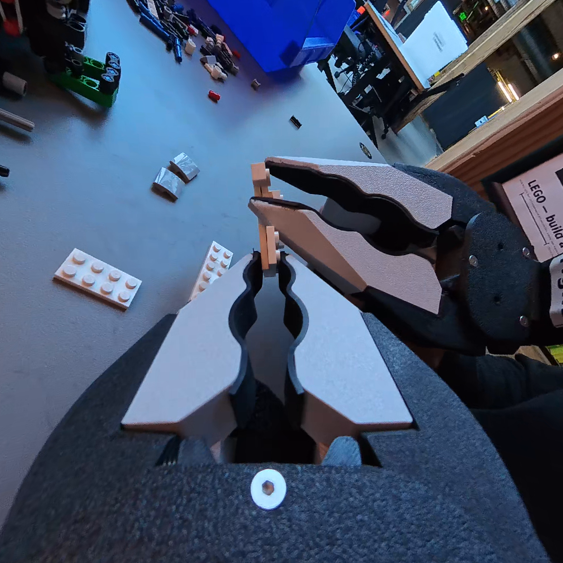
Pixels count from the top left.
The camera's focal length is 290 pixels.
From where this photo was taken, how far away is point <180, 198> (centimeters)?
19.0 cm
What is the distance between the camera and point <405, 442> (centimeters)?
6.1 cm
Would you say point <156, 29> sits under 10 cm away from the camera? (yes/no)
no
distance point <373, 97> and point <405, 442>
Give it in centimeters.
367.3 cm
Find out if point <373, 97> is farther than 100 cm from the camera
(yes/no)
yes
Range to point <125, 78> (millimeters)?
203 mm
